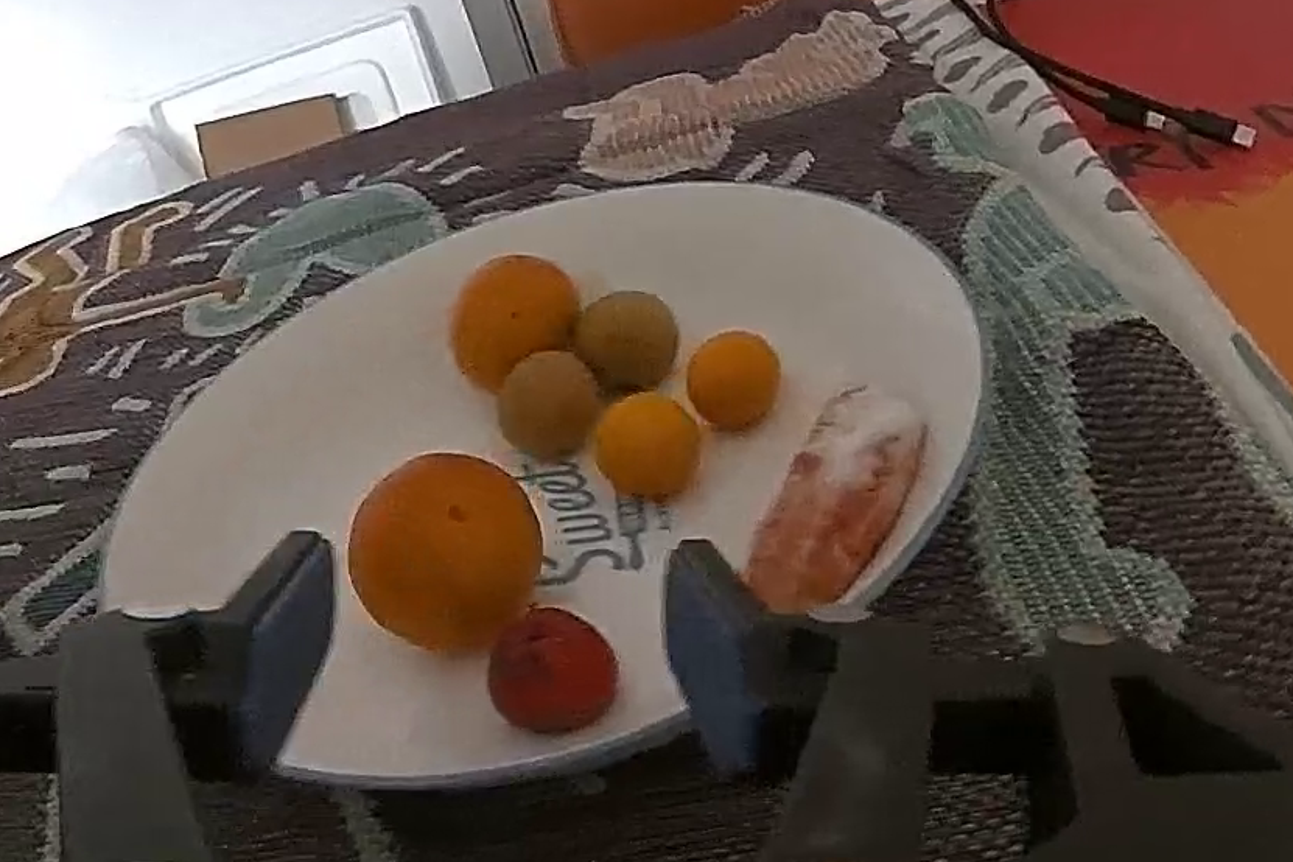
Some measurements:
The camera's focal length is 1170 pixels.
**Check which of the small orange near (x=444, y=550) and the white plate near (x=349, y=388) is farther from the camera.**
white plate

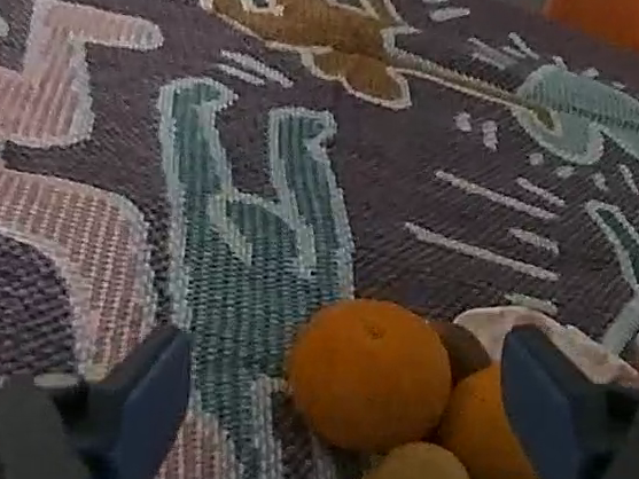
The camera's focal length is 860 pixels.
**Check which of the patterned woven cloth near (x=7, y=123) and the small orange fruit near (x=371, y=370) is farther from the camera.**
patterned woven cloth

